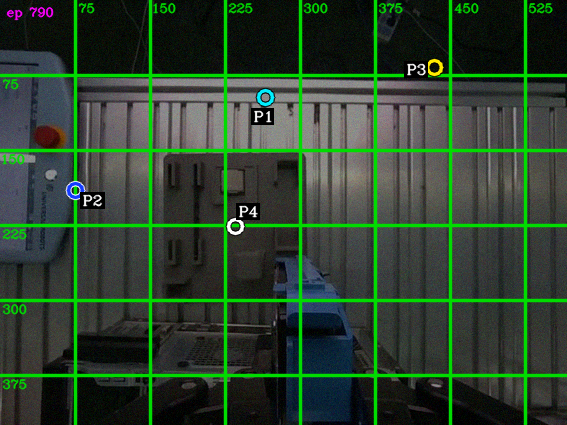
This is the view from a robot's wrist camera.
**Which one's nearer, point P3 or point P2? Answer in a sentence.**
Between point P3 and point P2, the one that comes first in depth is point P2.

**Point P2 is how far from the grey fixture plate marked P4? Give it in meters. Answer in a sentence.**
The direct distance between the grey fixture plate marked P4 and point P2 works out to 0.246 metres.

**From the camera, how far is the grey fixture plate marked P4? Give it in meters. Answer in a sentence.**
The range from the camera to the grey fixture plate marked P4 is 0.512 metres.

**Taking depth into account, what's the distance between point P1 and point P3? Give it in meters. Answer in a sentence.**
In the real scene, point P1 and point P3 are separated by 1.142 metres, point to point.

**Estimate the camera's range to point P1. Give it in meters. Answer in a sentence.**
Measured from the camera, point P1 is 0.528 metres away.

